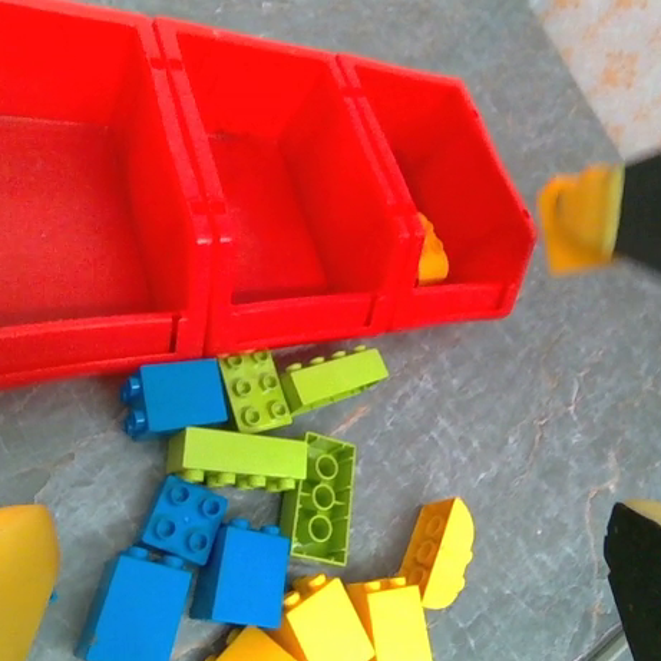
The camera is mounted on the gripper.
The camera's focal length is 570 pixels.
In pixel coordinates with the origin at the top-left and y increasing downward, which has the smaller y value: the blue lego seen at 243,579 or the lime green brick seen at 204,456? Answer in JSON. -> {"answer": "the lime green brick"}
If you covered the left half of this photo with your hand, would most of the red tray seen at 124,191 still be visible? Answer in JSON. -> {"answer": "no"}
